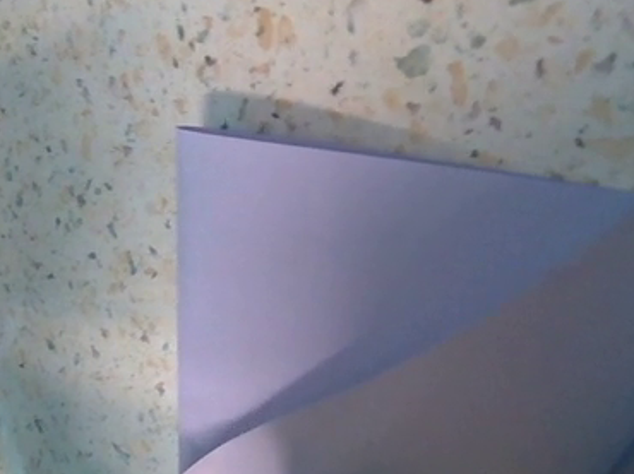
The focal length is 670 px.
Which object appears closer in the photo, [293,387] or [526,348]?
[526,348]

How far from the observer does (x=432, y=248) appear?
8.1 cm

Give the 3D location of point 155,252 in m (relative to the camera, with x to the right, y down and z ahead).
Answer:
(-0.030, 0.003, 0.123)

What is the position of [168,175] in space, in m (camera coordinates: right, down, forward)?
(-0.026, -0.011, 0.117)

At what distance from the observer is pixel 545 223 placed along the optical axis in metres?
0.07

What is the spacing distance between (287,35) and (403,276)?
38 mm

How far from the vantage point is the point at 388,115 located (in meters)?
0.09

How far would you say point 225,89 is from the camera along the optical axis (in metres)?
0.10

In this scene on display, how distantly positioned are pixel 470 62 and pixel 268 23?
33 mm

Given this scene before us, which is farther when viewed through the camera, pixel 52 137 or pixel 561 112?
pixel 52 137

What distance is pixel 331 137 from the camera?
92mm

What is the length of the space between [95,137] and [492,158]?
0.277 ft

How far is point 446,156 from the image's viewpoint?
81 mm

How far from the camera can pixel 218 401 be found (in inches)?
4.37

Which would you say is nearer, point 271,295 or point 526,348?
point 526,348

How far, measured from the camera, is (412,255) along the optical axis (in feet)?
0.27

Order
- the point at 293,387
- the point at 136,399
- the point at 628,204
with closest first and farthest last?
the point at 628,204, the point at 293,387, the point at 136,399

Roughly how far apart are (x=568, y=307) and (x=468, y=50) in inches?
1.20

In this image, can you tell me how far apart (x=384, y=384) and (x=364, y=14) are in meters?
0.05

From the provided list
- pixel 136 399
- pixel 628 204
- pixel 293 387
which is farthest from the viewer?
pixel 136 399

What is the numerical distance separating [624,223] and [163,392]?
0.295 feet

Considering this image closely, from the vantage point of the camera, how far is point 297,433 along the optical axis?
0.10 m

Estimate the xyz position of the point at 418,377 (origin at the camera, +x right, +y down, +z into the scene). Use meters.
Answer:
(0.013, 0.017, 0.082)
